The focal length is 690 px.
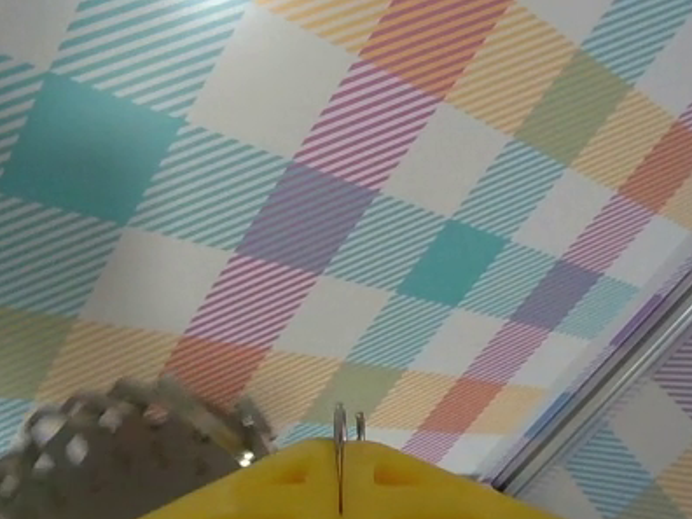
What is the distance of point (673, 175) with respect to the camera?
27.80 inches

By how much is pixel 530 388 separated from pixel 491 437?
3.63 inches

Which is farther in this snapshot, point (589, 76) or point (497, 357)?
point (497, 357)

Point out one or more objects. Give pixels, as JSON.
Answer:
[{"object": "bead chain", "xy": [76, 470]}]

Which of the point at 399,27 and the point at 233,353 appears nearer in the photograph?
the point at 399,27

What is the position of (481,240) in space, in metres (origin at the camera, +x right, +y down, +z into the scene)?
(0.126, -0.019, 0.642)

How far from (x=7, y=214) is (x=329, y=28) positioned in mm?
237

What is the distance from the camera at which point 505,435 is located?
93.1 centimetres

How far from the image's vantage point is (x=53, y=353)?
1.687 feet

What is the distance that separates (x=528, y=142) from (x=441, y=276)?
15.1 cm

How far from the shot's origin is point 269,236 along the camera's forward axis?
530 mm

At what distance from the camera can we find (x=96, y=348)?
530 mm

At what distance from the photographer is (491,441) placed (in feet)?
3.027

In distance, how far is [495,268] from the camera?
2.225ft

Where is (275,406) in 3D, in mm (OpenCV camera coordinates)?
(-68, 141, 671)

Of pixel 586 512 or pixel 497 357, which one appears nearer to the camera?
pixel 497 357

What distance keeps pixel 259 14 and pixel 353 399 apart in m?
0.429

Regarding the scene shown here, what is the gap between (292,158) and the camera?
1.613ft
